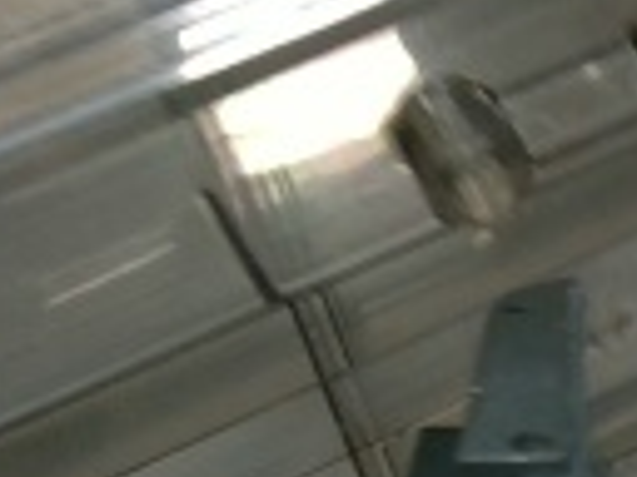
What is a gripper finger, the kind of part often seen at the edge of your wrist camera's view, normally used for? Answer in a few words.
Grasping and holding objects
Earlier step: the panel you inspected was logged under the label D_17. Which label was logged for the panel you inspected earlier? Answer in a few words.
D_17
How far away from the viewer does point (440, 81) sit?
102 mm
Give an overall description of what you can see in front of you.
The view is blurry and tilted, showing greyish panels with long straight edges and seams running diagonally. A shiny, rounded knob-like object sits near the upper right beside a bright patch of glare. A dark blue-grey part with small holes sticks up at the lower right.
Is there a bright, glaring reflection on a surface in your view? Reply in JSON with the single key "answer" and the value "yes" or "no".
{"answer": "yes"}
